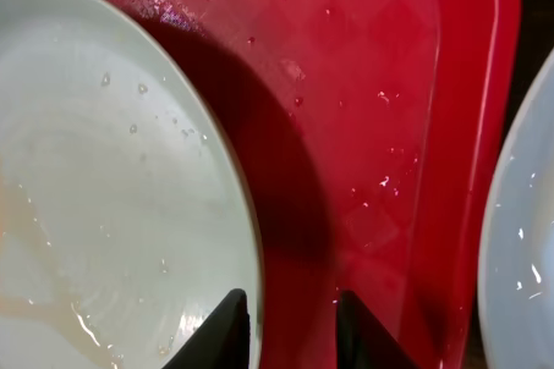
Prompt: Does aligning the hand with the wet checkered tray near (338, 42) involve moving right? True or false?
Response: True.

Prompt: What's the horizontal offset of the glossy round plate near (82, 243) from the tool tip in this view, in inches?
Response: 3 in to the left.

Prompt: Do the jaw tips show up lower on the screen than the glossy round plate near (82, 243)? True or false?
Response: True.

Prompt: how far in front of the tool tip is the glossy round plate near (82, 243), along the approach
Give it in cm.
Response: Approx. 4 cm.

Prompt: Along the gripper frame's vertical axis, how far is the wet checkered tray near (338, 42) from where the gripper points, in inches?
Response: 2 in up.

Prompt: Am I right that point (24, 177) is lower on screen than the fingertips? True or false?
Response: False.

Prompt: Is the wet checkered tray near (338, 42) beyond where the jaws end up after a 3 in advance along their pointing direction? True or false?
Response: False.

